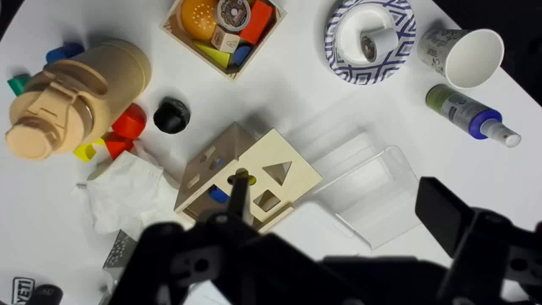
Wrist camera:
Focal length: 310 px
The distance from the surface at (344, 149) to the surface at (236, 22) is 0.328 metres.
The depth of the surface at (68, 71) is 0.355 metres.
As for the surface at (382, 68) and the surface at (236, 22), the farther away is the surface at (382, 68).
The vector from the surface at (382, 68) to the surface at (68, 71) has a length of 0.458 metres.
